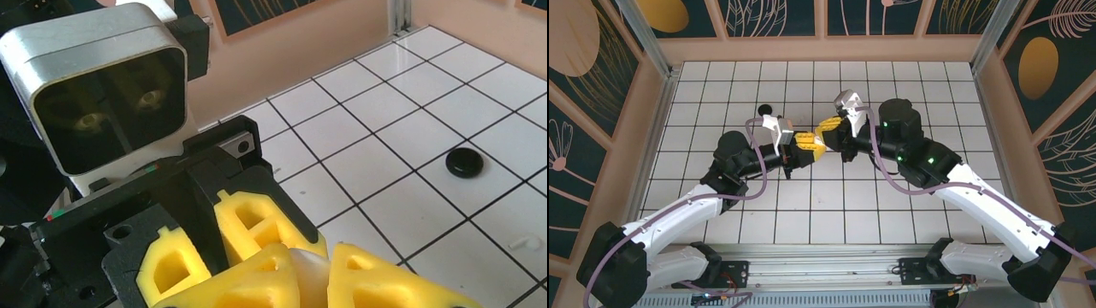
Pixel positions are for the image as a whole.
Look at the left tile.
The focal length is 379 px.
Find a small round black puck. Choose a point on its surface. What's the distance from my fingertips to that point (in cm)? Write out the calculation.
Where the fingertips would meet: at (313, 268), depth ~ 9.3 cm
Small round black puck: at (466, 163), depth ~ 51.4 cm
Ahead = object depth - fingertip depth = 51.4 - 9.3 = 42.1 cm
Right of the fingertips ~ 21.7 cm
Down from the fingertips ~ 1.2 cm
Distance = sqrt(ahead**2 + right**2 + down**2) = sqrt(42.1**2 + 21.7**2 + 1.2**2) = 47.4 cm
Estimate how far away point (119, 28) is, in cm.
10.3
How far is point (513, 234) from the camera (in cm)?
44.3
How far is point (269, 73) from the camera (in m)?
0.79
